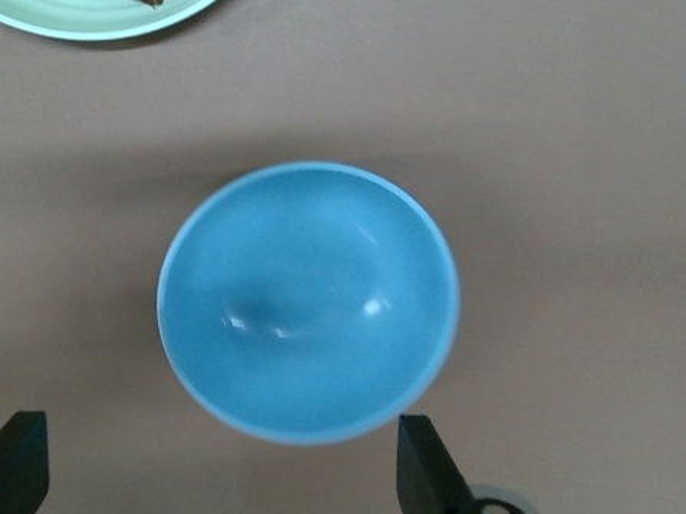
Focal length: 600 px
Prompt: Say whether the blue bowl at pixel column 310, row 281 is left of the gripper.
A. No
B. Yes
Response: A.

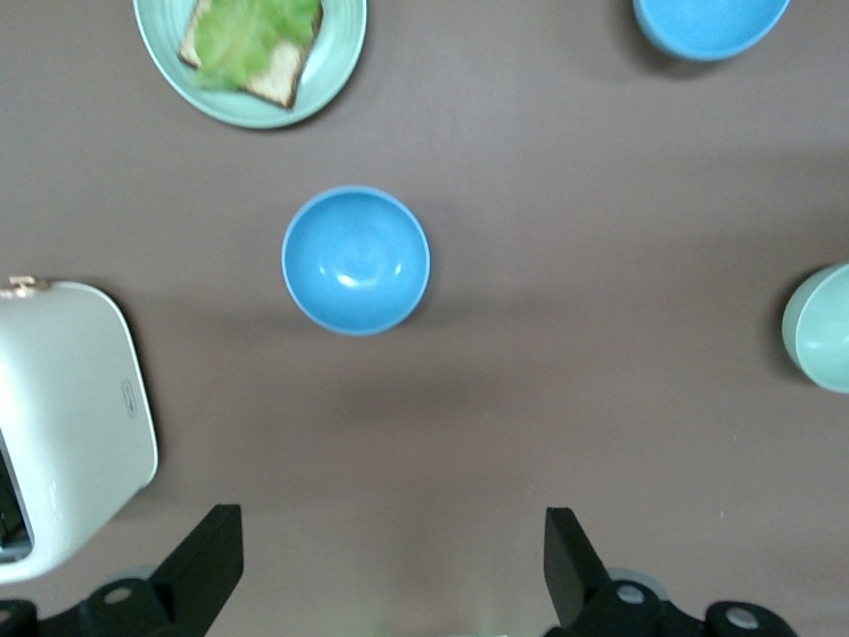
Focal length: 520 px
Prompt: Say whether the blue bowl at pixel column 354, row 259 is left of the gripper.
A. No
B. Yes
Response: B.

